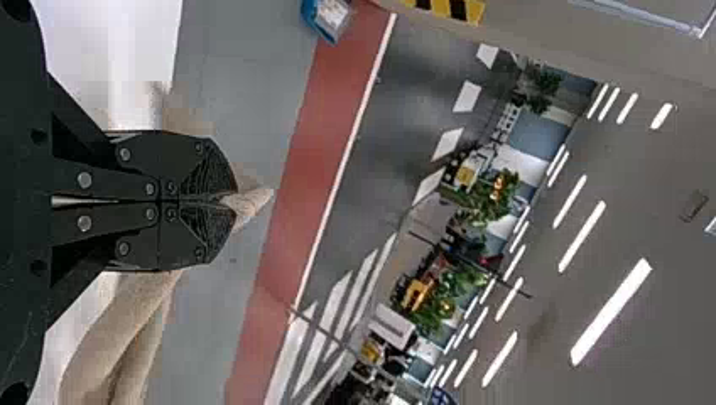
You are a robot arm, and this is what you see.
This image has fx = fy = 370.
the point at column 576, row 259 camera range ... 534.1 cm.
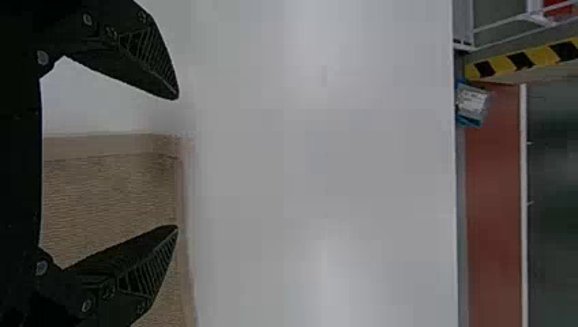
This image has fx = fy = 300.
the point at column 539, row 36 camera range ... 153.2 cm.
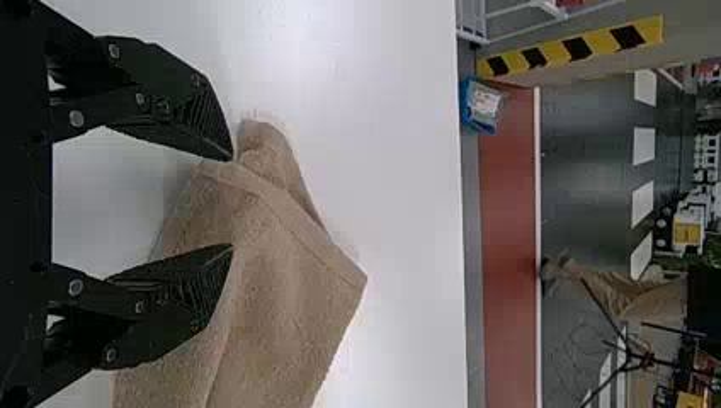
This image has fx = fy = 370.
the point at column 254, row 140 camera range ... 24.3 cm.
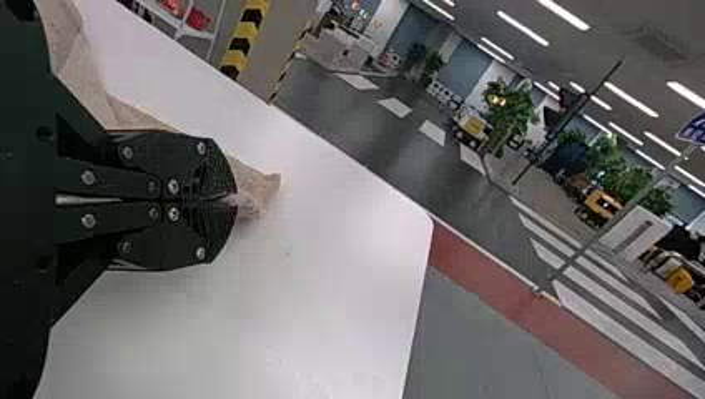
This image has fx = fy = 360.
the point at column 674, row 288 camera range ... 668.1 cm.
